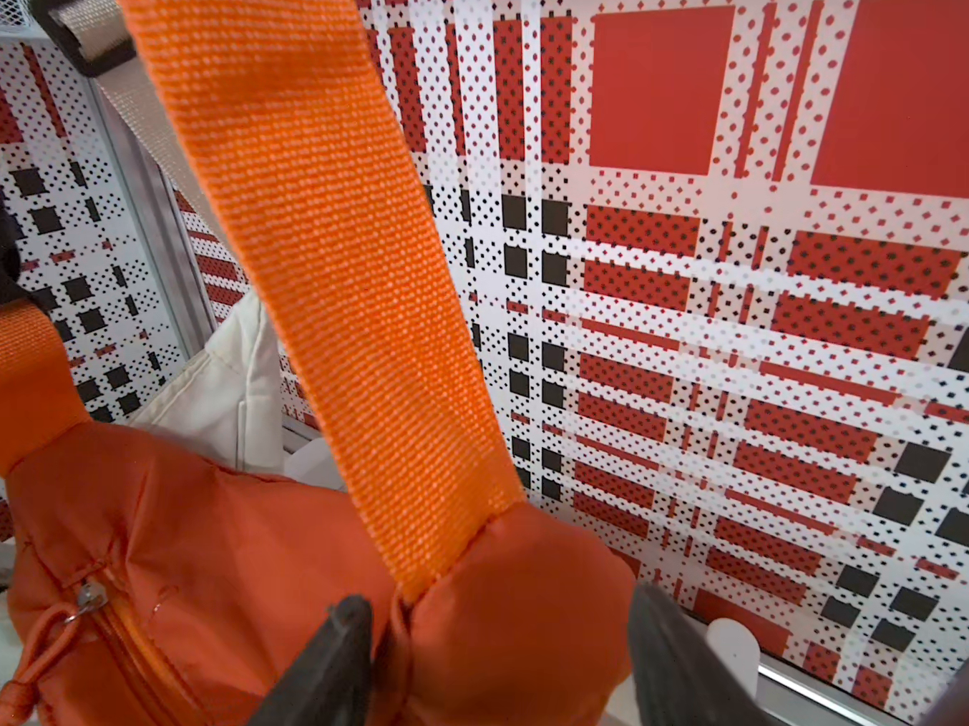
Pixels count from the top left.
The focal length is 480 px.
Question: To keep a napkin apart from the strap at (226, 69), which side of the photo, left or right, should it be placed on?
Answer: right

Question: Is a small rightward camera yaw a good way to centre the strap at (226, 69)?
Answer: no

